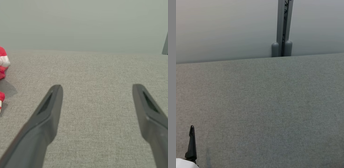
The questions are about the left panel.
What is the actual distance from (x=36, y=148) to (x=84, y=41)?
0.656 metres

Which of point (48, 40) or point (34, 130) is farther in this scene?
point (48, 40)

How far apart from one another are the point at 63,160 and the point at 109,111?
90mm

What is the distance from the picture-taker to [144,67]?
0.367 m

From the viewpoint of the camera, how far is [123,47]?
704 mm

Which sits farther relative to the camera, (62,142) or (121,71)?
(121,71)

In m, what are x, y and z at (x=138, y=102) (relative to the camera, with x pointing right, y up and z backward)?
(0.029, -0.010, -0.092)

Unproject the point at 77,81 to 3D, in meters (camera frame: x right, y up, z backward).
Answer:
(-0.011, 0.004, -0.321)

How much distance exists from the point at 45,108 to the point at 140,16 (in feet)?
2.104

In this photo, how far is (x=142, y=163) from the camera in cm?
20.0

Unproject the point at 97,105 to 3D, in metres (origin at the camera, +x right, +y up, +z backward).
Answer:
(0.020, -0.033, -0.270)

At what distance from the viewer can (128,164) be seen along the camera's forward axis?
0.201 metres

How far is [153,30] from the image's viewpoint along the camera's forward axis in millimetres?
656

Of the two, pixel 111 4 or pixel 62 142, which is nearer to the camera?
pixel 62 142

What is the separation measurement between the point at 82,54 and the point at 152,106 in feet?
1.104

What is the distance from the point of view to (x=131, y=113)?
10.03 inches

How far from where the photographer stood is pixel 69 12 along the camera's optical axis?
63.5 cm

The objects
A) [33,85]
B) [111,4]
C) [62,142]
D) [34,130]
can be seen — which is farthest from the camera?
[111,4]

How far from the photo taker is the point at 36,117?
0.276 ft

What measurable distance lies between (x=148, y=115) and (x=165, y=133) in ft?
0.037

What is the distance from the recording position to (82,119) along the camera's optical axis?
249 mm

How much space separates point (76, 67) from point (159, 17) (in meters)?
0.452

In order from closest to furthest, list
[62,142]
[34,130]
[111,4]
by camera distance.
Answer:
[34,130] < [62,142] < [111,4]
